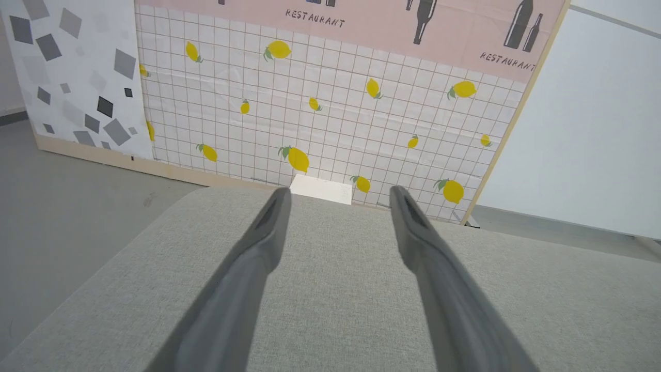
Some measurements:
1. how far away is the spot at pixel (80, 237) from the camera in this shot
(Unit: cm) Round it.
67 cm
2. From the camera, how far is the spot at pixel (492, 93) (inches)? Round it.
28 in
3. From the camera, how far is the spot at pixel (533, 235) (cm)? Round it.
99 cm
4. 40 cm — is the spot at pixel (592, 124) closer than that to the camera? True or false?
false
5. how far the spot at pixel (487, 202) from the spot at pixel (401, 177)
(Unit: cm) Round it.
47 cm
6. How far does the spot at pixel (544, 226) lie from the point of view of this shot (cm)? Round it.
106 cm
